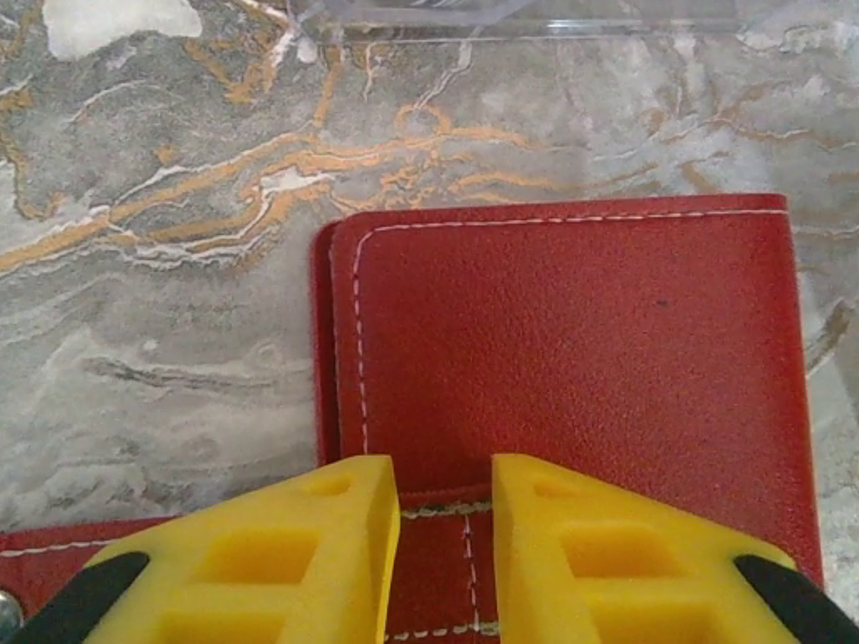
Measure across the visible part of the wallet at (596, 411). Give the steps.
Physical size ≈ 7.7 cm
Edges: (318, 436), (804, 394)
Size in the image = √((804 - 318)² + (436 - 394)²) = 488 px
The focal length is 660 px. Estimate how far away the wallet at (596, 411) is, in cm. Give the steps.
Depth = focal length × physical size / size in the image = 660 × 7.7 / 488 = 10.4 cm
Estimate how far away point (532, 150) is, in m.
0.119
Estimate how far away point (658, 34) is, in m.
0.130
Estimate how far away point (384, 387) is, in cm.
9.5
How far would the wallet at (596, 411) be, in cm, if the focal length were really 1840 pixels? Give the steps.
Depth = focal length × physical size / size in the image = 1840 × 7.7 / 488 = 29.0 cm
